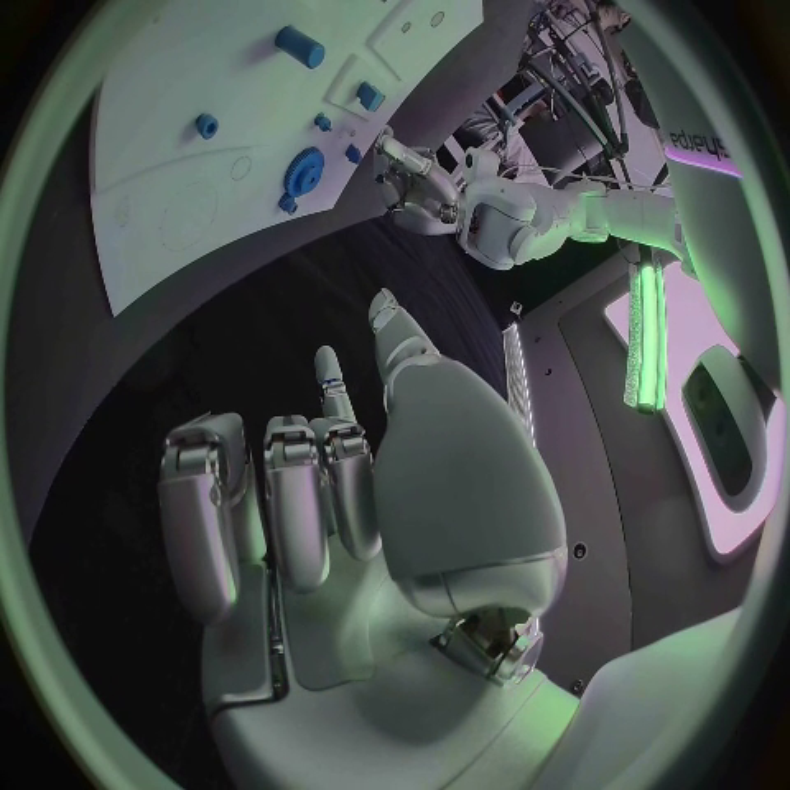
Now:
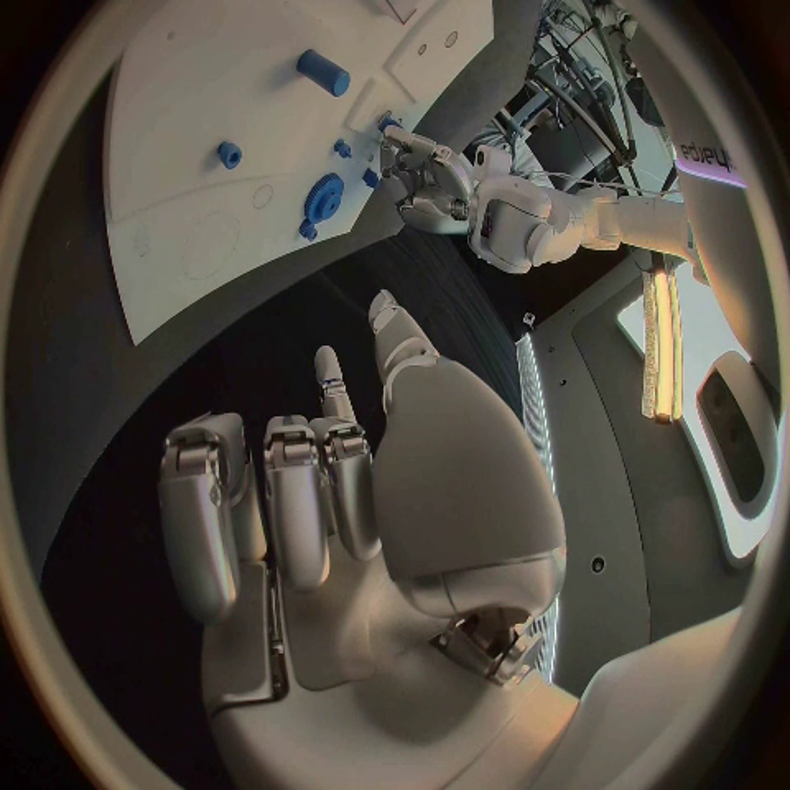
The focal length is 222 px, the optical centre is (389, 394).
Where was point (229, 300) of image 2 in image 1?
[208, 273]
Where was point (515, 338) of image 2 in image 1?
[502, 326]
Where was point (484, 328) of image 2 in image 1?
[471, 315]
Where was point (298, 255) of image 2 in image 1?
[278, 230]
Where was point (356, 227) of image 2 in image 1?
[339, 204]
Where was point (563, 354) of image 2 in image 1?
[549, 344]
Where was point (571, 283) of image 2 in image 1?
[560, 275]
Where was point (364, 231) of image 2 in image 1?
[347, 208]
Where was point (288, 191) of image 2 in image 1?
[267, 164]
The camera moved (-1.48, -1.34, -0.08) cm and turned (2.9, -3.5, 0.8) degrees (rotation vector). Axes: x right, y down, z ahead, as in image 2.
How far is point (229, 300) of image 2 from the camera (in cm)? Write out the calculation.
Match in image 1: (208, 273)
Lens distortion: too large to triangulate
Estimated depth: about 24.4 cm
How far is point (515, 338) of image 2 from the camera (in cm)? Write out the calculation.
Match in image 1: (502, 326)
Lens distortion: too large to triangulate
Estimated depth: about 267.8 cm
